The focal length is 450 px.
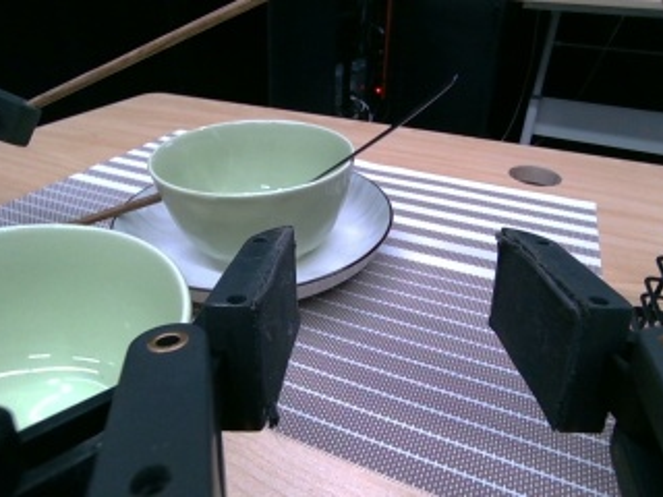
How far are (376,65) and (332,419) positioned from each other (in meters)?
1.957

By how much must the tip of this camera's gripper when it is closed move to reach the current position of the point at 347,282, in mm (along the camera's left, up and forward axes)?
(5, -15, 172)

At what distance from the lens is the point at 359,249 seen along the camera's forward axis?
0.963ft

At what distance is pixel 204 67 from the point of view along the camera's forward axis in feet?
4.808

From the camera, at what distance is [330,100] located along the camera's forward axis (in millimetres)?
1570

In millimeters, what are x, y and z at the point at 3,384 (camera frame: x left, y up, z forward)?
(126, -52, 180)

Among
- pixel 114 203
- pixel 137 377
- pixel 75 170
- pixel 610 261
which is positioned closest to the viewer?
pixel 137 377

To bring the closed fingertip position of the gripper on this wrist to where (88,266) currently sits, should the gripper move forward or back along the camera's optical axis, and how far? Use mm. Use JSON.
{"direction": "forward", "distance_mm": 67}

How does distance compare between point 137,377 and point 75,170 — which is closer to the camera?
point 137,377

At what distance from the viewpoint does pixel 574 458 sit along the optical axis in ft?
0.592

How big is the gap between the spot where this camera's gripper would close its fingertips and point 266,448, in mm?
118

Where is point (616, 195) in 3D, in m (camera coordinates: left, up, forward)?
(-0.255, 0.048, 0.386)

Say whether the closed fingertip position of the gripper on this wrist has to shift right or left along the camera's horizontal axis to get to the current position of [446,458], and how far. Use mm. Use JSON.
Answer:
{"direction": "right", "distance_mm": 32}

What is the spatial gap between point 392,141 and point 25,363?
0.403m

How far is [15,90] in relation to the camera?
1123 mm

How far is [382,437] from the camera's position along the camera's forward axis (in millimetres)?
192

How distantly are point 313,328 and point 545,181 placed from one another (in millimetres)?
287

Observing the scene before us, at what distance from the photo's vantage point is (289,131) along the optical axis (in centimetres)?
31.9

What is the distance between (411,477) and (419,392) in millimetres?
42

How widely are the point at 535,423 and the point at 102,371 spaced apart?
0.607 ft

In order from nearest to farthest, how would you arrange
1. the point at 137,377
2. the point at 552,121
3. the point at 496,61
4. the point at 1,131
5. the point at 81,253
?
the point at 137,377 < the point at 81,253 < the point at 1,131 < the point at 496,61 < the point at 552,121

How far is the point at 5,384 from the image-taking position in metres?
0.180

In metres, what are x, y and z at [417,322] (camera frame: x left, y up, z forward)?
(-0.049, -0.041, 0.252)

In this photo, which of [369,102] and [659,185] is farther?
[369,102]

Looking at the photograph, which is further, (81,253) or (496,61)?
(496,61)

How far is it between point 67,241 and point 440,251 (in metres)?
0.223

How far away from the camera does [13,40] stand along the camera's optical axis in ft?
3.564
